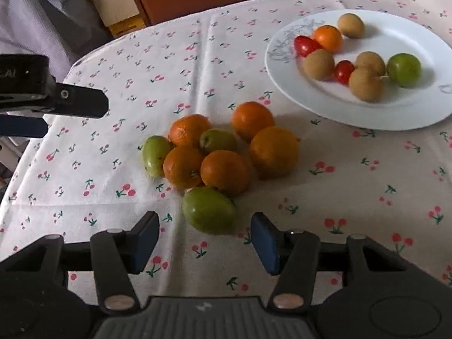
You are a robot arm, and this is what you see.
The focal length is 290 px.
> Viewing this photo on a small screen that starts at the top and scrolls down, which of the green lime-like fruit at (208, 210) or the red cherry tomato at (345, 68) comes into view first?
the red cherry tomato
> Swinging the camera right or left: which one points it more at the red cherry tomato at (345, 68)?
right
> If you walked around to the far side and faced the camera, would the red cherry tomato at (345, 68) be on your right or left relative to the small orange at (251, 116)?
left
